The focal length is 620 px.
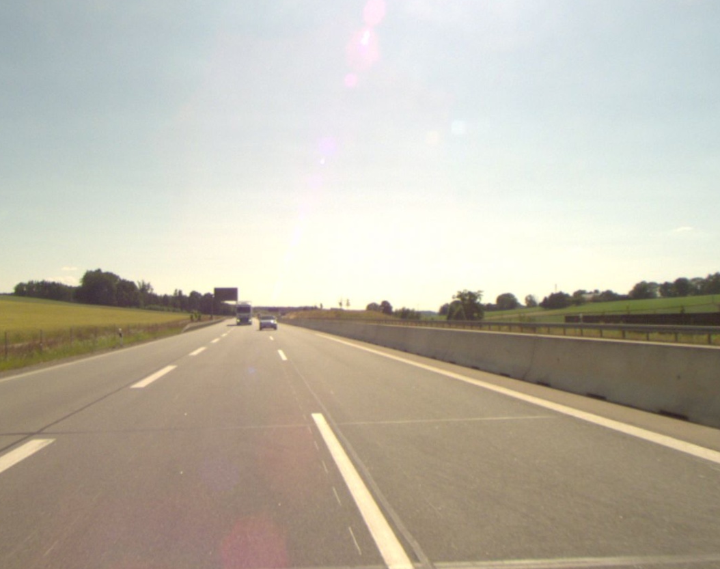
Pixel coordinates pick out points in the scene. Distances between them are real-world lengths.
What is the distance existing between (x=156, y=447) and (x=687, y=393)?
726 centimetres

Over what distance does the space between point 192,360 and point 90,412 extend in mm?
12145

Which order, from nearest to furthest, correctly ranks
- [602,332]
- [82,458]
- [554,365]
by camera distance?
[82,458] → [554,365] → [602,332]

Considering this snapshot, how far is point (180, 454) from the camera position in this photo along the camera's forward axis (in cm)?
725

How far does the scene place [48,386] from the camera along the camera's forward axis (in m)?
14.4

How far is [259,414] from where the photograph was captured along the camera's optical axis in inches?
398

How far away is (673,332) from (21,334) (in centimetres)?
5439

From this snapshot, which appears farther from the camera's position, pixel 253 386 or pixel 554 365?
pixel 253 386

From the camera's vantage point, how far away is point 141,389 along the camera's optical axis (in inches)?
537

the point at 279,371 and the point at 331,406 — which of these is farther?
the point at 279,371

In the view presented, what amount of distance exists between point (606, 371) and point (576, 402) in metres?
0.82

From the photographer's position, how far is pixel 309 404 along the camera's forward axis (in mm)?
11172

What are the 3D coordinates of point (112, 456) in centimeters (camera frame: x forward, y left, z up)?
(708, 305, -209)

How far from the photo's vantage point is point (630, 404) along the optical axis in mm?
10387

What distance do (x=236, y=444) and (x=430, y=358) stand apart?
14235mm

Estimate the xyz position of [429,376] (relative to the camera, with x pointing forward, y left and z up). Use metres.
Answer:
(15.57, -1.53, -2.29)

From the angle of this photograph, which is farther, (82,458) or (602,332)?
(602,332)

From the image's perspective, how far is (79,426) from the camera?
9091 mm

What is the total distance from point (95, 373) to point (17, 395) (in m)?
5.09

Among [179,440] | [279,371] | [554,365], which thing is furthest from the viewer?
[279,371]

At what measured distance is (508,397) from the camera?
11.8m

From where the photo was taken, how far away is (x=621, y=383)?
35.6 feet

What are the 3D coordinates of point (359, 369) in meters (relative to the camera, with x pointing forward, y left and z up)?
(18.01, 0.19, -2.46)
